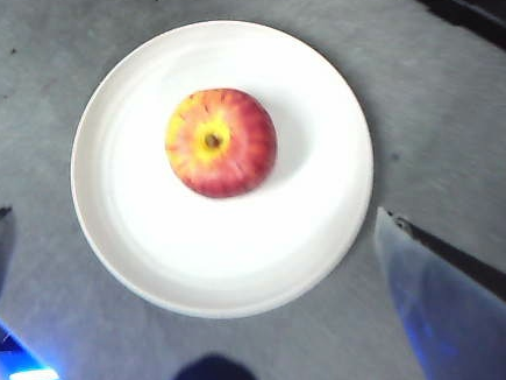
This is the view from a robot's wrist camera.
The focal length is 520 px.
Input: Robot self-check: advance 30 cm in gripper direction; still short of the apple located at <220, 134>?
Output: no
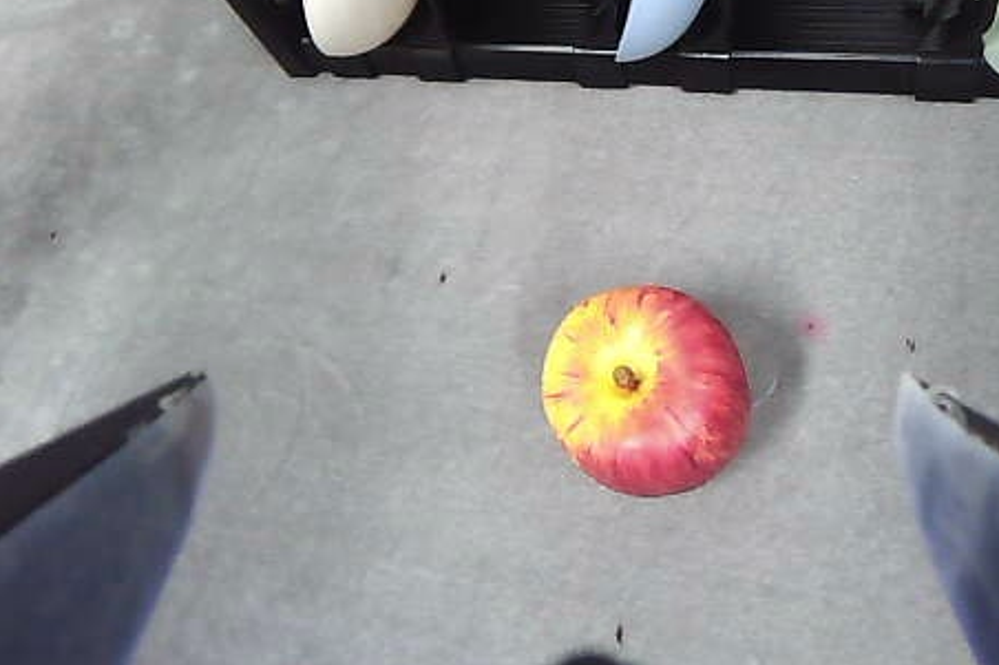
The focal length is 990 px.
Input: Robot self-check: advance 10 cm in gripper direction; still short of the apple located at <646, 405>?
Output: yes
